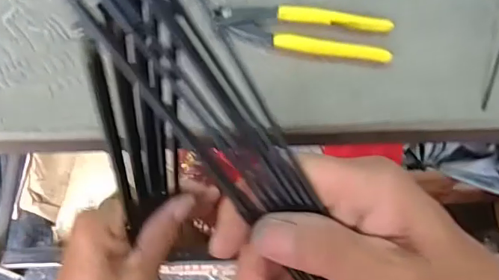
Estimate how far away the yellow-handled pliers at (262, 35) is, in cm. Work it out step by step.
Opposite edges: (215, 8), (388, 33)
Actual size parallel to the image plane ≈ 16.3 cm
Size in pixels = √((388 - 215)² + (33 - 8)²) = 175 px
Focal length ≈ 470 px
Distance from the camera = focal length · actual size / size in pixels = 470 · 16.3 / 175 = 43.8 cm
